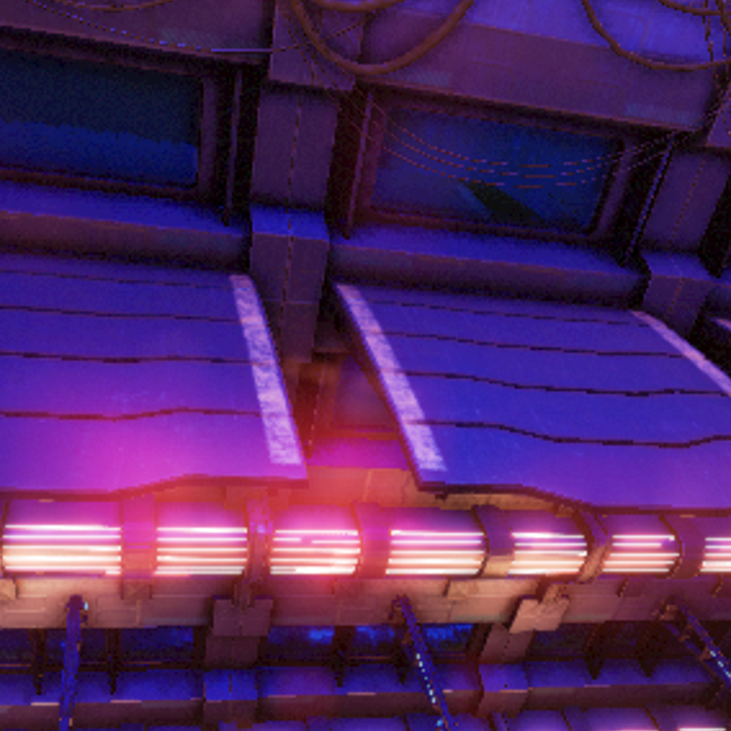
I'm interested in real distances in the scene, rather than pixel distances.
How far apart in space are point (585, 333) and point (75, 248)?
5.71m

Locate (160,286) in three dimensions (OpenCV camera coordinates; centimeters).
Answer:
(-210, -72, 866)

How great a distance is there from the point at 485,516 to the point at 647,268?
3.88 meters

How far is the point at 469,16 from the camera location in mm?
9183

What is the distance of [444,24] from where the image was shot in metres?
8.63

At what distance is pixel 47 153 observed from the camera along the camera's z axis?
31.1ft

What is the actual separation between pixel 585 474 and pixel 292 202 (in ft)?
16.1

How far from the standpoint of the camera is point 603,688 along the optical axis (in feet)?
48.8

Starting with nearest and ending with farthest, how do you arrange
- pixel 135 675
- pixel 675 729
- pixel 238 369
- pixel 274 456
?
pixel 274 456 → pixel 238 369 → pixel 135 675 → pixel 675 729

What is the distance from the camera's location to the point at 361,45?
9064 millimetres

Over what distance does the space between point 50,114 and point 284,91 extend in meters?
2.49

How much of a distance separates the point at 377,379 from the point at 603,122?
15.2ft

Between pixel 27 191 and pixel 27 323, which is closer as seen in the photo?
pixel 27 323

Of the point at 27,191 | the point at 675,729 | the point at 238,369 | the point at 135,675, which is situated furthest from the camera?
the point at 675,729

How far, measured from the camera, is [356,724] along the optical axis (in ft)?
44.9

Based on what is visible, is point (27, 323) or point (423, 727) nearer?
point (27, 323)

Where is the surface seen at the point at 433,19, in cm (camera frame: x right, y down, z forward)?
(65, -329, 912)

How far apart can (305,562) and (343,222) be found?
434cm

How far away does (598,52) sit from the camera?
379 inches

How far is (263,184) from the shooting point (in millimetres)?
9847

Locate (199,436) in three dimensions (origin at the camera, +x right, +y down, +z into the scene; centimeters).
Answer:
(-128, 58, 631)

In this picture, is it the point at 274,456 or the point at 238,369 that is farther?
the point at 238,369

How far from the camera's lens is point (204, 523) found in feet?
34.9
